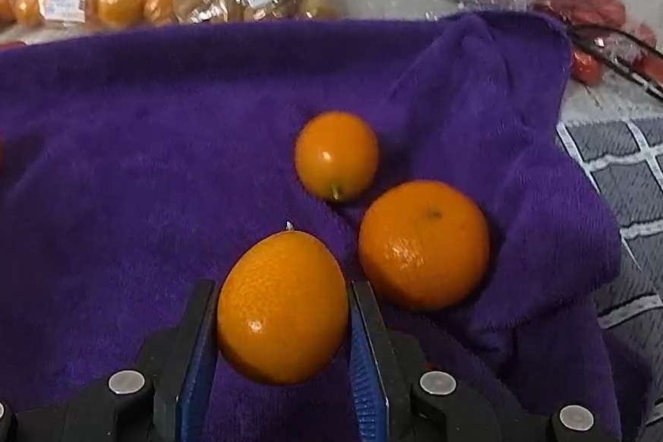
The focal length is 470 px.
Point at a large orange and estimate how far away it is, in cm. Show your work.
Pixel: (423, 239)
Edges: (424, 181), (424, 310)
Size in the image = 310 - 181 = 129 px
True size ≈ 3.9 cm
Distance from the camera = focal length * true size / size in the image = 470 * 3.9 / 129 = 14.2 cm
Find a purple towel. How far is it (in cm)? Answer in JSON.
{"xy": [149, 149], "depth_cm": 20.9}
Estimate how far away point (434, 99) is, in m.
0.191
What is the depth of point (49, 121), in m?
0.234
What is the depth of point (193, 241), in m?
0.170
